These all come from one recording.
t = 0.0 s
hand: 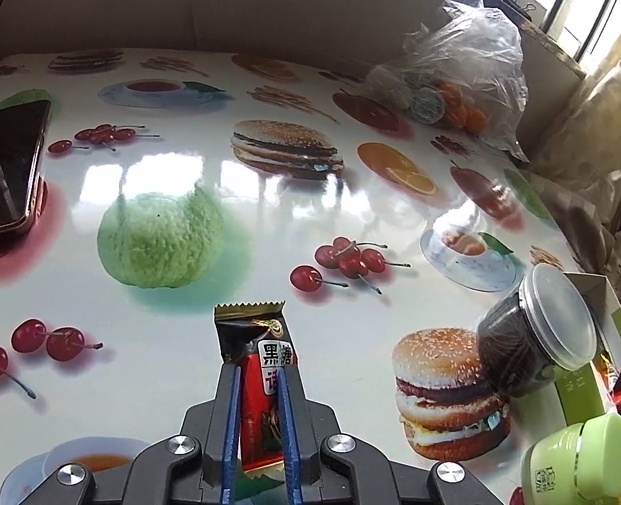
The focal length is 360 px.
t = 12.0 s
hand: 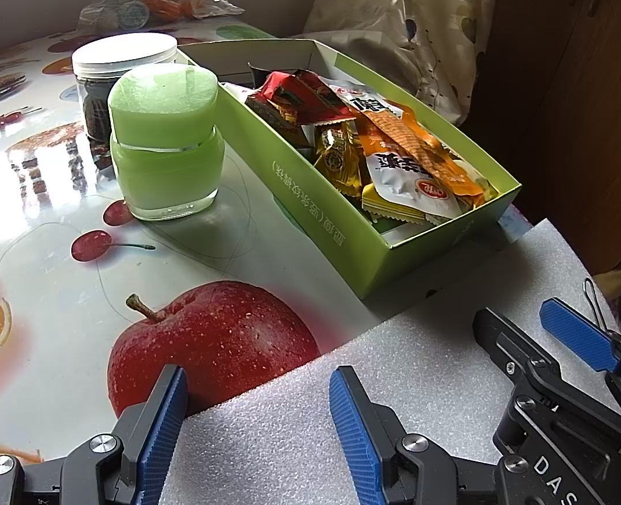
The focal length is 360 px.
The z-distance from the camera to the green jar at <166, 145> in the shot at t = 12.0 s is thirteen centimetres.
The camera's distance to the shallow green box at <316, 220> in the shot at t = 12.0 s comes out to seventeen centimetres.
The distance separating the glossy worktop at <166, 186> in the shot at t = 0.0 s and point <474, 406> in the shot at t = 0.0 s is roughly twenty-three centimetres.
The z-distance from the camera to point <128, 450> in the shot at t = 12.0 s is six centimetres.
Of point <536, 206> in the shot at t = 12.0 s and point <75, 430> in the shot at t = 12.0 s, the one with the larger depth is point <536, 206> in the shot at t = 12.0 s.
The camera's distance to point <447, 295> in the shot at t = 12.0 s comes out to seventeen centimetres.
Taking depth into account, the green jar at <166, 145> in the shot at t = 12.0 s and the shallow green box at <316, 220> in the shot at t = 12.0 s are eight centimetres apart.
